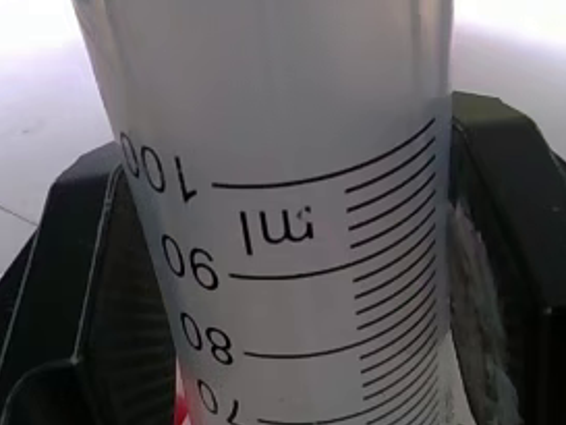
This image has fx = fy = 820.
the syringe @ (270,94) depth from viewpoint (centimeters): 7
the spot at (500,166) depth from viewpoint (centimeters): 7
the spot at (399,347) depth from viewpoint (centimeters): 8
the spot at (110,92) depth from viewpoint (centimeters): 7
the spot at (376,251) depth from viewpoint (centimeters): 8
the spot at (486,187) depth from viewpoint (centimeters): 7
